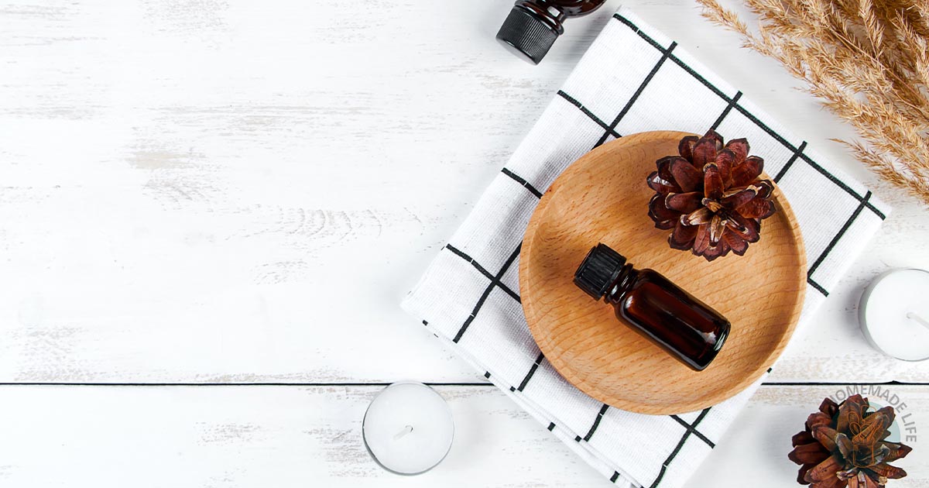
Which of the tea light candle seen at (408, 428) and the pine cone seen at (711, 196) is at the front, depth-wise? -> Going with the pine cone.
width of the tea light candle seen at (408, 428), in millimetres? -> My estimate is 40 millimetres.
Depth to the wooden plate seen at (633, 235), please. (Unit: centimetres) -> Roughly 38.9 centimetres.
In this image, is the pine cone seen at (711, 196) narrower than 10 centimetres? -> Yep.
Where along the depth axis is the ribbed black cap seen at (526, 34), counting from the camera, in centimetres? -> It's 40.6 centimetres away.
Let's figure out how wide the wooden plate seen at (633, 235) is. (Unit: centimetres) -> That'd be about 11.6 centimetres.
